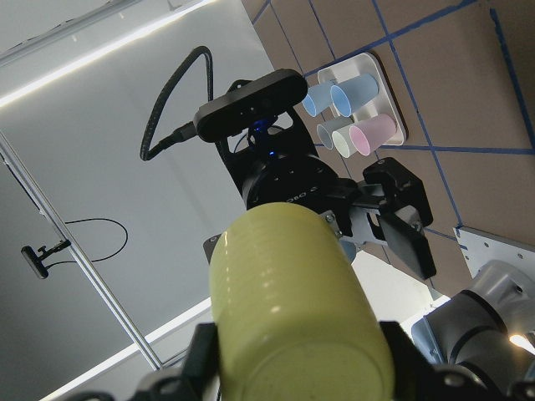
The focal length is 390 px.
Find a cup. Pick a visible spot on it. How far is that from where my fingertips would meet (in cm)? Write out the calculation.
Where the fingertips would meet: pixel (297, 340), depth ≈ 16.0 cm
Cup: pixel (352, 93), depth ≈ 83.2 cm
Forward = object depth - fingertip depth = 83.2 - 16.0 = 67.2 cm
Right of the fingertips ≈ 16.6 cm
Down from the fingertips ≈ -28.6 cm
Straight-line distance = √(forward² + right² + down²) = √(67.2² + 16.6² + (-28.6)²) = 74.9 cm
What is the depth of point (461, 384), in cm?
10.5
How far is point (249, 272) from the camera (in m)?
0.14
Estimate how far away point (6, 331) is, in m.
1.91
